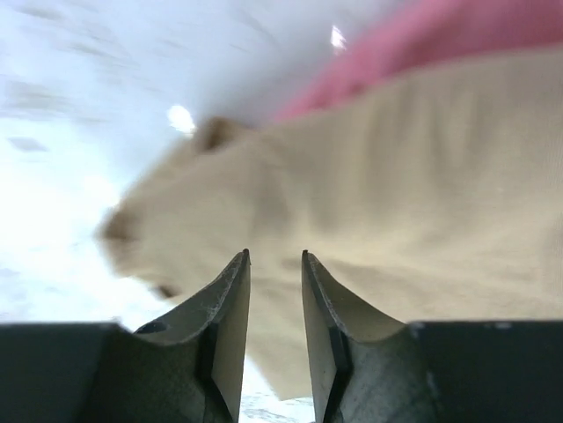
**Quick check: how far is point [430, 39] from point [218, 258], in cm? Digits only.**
14.2

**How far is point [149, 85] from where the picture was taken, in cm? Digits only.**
17.7

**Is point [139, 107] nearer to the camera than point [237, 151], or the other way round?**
point [237, 151]

